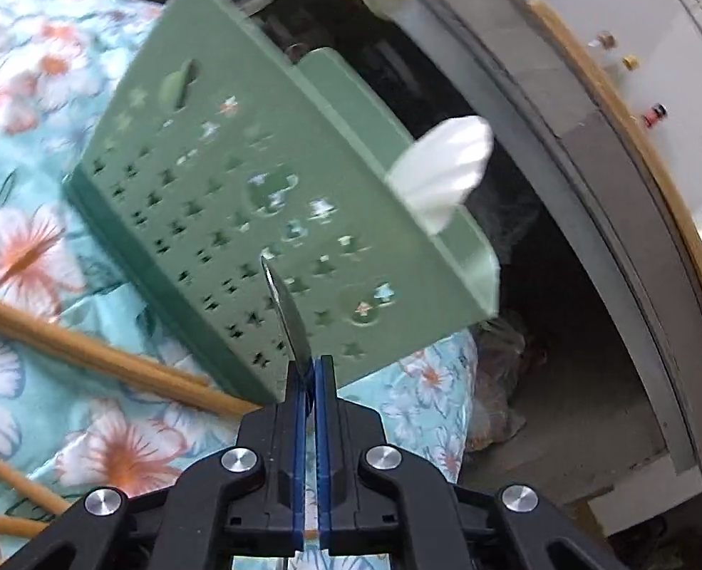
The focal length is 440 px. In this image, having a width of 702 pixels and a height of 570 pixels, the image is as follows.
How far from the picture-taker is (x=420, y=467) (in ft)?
0.249

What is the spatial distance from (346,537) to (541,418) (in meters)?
0.744

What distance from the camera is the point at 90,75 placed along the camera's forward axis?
26.7 centimetres

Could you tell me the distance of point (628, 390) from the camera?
57.5cm

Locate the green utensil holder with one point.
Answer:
(241, 197)

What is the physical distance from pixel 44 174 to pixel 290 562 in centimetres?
27.5

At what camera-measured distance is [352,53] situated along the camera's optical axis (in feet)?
2.830

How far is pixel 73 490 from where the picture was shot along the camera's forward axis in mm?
153

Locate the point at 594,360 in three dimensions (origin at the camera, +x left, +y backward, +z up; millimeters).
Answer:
(-455, -717, -141)

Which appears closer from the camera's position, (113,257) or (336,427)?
(336,427)

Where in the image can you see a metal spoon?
(288, 312)

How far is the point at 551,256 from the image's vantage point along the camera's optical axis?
956mm

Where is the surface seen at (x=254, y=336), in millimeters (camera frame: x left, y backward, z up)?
(53, -239, -29)

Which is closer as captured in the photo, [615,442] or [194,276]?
[194,276]

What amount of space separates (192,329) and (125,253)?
60 millimetres

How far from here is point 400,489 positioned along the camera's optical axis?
0.071m

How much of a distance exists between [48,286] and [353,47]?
2.842 ft

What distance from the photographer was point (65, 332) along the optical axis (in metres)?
0.179

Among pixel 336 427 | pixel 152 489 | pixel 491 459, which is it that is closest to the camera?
pixel 336 427
